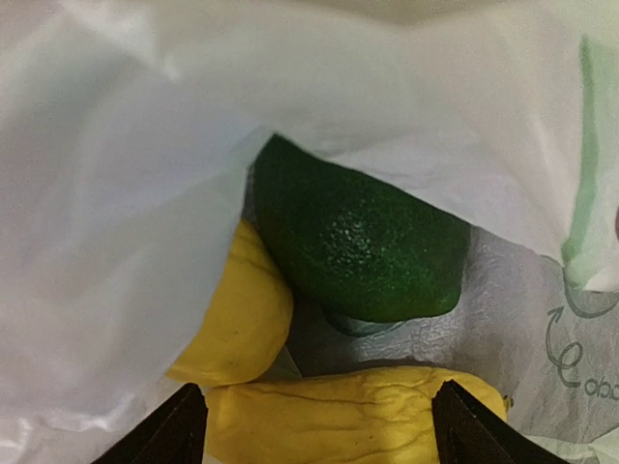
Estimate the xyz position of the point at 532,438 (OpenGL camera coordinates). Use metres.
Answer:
(0.104, -0.099, -0.110)

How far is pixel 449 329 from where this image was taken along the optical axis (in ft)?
0.428

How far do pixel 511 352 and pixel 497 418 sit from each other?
0.238ft

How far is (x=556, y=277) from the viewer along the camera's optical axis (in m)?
0.125

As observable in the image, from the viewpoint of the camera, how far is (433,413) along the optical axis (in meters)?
0.091

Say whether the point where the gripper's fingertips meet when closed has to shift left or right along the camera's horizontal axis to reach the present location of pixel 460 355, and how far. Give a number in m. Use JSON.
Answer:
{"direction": "right", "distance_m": 0.063}

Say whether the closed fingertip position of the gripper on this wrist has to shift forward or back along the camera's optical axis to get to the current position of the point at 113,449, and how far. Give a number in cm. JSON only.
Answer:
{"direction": "back", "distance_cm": 3.9}

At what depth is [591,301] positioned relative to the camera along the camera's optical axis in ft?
0.388

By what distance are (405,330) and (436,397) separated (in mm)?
45

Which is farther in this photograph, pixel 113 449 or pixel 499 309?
pixel 499 309

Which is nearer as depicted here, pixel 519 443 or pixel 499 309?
pixel 519 443

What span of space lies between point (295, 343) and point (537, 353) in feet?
0.372

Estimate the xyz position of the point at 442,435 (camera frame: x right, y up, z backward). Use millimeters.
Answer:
(39, -63, -81)

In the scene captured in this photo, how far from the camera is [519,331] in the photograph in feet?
0.406

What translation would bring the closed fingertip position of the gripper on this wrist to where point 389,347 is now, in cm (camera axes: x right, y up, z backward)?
(3.1, 0.4, -4.1)

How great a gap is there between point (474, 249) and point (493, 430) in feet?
0.297

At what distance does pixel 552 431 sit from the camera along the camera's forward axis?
109 millimetres

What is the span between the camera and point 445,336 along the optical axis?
0.130m

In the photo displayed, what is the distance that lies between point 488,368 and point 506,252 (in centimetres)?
5.3

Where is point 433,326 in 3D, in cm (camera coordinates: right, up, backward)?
(5.2, -4.2, -13.2)

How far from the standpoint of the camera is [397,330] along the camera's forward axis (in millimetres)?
134

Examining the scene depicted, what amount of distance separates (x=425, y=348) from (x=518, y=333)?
4.5 cm

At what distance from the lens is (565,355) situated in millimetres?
116

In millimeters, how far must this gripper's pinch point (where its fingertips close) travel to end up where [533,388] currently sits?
104

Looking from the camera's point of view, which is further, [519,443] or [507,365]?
[507,365]
